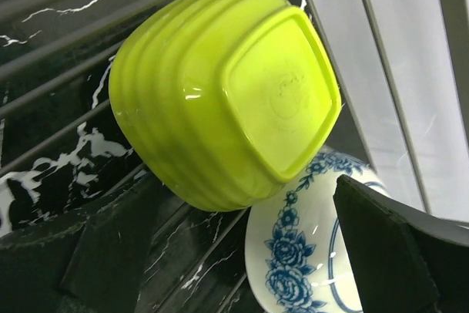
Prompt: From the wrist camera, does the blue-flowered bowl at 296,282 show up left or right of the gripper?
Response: right

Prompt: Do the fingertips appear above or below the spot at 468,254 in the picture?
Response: above

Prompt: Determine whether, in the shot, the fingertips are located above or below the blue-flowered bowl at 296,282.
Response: above

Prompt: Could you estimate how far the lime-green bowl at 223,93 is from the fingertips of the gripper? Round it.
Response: roughly 6 centimetres

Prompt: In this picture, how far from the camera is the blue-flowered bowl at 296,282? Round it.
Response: roughly 15 centimetres

